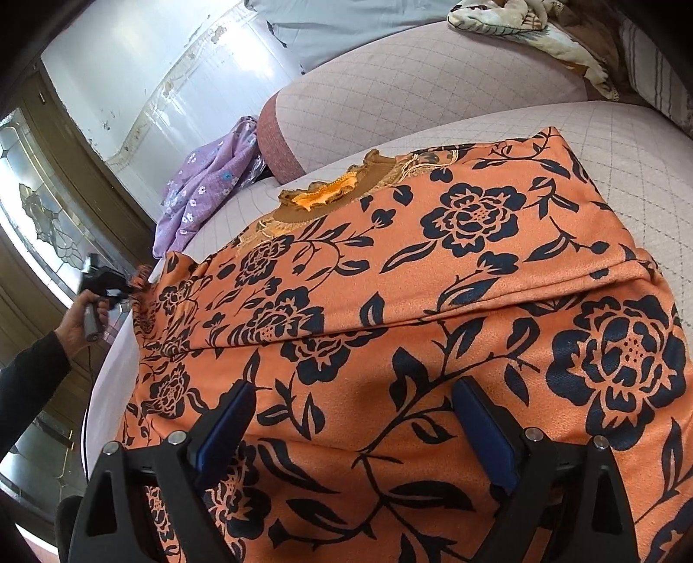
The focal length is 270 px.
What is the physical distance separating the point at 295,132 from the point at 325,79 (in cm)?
12.8

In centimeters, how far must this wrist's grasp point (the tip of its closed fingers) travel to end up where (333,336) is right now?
3.3

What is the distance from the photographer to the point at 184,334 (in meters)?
0.25

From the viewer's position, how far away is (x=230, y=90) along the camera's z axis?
0.57 metres

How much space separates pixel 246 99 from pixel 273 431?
889mm

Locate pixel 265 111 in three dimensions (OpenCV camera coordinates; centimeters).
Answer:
(-18.9, -42.8, 46.1)

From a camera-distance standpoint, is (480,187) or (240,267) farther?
(240,267)

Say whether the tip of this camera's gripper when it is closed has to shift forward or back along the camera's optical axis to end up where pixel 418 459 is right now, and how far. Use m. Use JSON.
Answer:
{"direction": "back", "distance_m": 0.048}

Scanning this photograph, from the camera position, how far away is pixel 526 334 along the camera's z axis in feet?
0.31

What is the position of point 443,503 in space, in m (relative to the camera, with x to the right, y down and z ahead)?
(0.031, 0.067, 0.067)

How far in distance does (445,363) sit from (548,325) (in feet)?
0.16

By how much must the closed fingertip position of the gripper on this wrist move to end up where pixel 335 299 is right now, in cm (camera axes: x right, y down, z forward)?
(-1.1, -4.0, 3.8)

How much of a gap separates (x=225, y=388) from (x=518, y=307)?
0.19 m

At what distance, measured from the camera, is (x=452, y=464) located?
75 millimetres

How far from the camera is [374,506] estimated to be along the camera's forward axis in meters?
0.08

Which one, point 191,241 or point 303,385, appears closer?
point 303,385

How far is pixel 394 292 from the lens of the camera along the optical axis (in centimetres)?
14.5

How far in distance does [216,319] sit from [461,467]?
0.23 metres

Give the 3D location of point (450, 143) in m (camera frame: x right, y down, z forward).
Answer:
(0.121, -0.195, 0.267)

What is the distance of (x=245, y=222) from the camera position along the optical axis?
0.43 m

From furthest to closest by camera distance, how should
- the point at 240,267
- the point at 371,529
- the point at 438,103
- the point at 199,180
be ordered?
1. the point at 199,180
2. the point at 438,103
3. the point at 240,267
4. the point at 371,529

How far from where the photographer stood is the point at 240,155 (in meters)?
0.52

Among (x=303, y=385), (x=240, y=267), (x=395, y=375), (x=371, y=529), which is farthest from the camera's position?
(x=240, y=267)

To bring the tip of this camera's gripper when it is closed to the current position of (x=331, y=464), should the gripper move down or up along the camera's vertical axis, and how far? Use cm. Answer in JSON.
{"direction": "down", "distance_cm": 2.3}

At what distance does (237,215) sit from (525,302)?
52.6 centimetres

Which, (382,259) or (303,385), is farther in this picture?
(382,259)

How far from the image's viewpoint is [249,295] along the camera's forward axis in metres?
0.23
